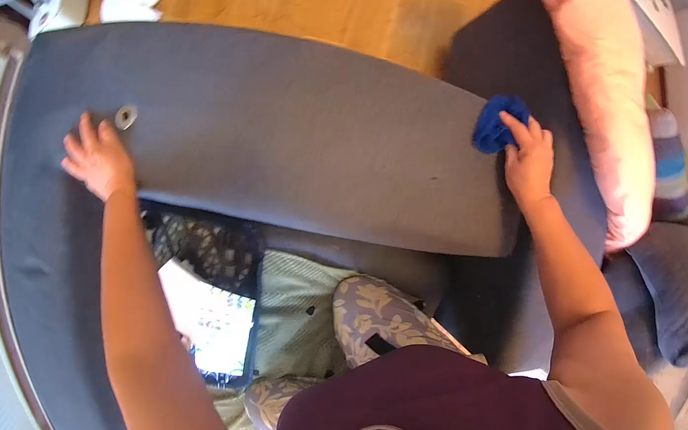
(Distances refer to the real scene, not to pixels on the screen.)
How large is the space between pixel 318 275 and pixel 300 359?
20.4 cm

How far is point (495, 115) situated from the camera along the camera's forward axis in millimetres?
382

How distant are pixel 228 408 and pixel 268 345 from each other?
0.260 meters

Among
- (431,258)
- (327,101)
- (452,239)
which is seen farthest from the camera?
(431,258)

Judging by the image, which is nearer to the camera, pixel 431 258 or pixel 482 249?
pixel 482 249

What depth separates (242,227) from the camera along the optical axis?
1.813ft

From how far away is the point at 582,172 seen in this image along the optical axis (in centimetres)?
44.7

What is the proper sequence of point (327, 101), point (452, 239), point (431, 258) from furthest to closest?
point (431, 258)
point (452, 239)
point (327, 101)

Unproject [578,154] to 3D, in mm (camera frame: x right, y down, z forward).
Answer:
(448, -120, 443)

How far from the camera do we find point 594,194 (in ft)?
1.473

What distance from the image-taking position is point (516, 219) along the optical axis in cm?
43.0

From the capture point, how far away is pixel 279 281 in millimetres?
602

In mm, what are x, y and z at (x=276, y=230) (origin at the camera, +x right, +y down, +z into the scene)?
(-130, 29, 570)

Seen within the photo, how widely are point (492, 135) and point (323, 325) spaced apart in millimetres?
525

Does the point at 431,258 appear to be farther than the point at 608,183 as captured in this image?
Yes

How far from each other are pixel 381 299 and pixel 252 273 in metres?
0.261

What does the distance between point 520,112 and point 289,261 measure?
497 mm

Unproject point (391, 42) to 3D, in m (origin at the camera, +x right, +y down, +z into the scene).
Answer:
(0.153, -0.636, 0.968)

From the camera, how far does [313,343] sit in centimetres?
64.2

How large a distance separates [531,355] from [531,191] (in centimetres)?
34.3

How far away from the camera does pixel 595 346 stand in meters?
0.207

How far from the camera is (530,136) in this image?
354 mm
